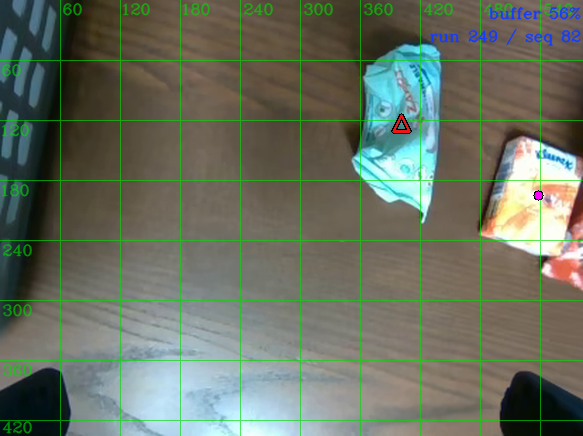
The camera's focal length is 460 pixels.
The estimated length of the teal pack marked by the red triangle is 11 centimetres.
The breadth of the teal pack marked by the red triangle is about 5 centimetres.
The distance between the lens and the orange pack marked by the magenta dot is 32 centimetres.
